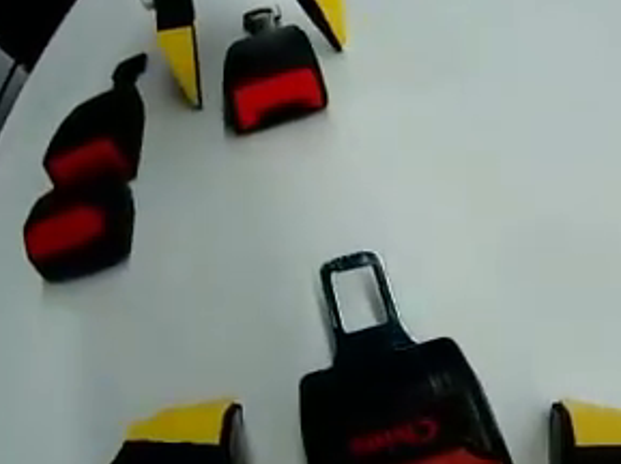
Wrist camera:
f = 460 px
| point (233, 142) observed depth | 238 mm |
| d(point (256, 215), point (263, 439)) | 97 mm |
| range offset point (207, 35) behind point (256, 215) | 148 mm |
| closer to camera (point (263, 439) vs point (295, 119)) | Point (263, 439) |
